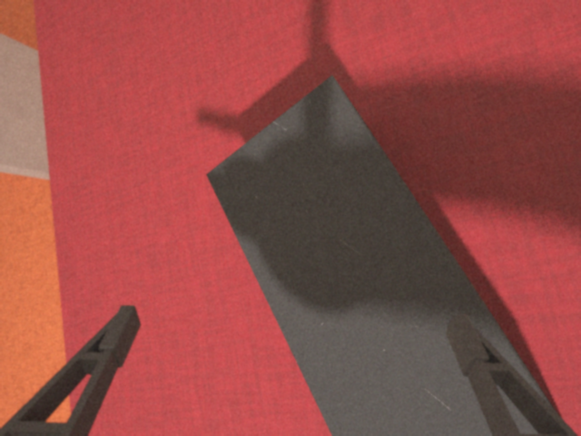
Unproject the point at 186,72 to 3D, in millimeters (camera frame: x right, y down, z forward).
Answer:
(-94, -132, 322)

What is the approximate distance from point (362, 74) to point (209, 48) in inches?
5.69

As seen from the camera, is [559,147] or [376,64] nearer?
[559,147]

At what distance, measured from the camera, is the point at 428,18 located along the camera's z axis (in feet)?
0.782

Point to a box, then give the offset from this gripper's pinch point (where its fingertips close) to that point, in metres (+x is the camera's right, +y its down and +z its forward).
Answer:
[357,275], offset (0.030, -0.008, 0.045)

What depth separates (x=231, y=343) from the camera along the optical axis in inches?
11.16

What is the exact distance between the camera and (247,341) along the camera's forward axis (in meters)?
0.278

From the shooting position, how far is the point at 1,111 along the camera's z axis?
1084 millimetres

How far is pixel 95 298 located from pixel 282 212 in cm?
26.2

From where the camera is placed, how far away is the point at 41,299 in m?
1.595

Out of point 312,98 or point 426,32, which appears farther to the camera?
point 426,32

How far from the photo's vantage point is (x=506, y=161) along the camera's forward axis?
214 millimetres

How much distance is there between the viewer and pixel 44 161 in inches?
45.93

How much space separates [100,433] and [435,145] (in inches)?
15.19

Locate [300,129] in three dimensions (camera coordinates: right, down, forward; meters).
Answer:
(0.005, -0.046, 0.186)

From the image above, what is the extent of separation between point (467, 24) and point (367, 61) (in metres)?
0.065

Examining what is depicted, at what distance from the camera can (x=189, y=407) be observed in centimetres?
29.6

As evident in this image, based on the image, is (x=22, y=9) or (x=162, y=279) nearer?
(x=162, y=279)
